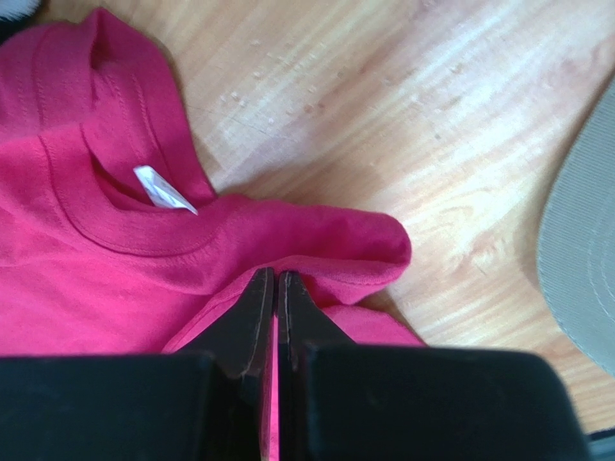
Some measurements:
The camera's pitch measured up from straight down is 32°.
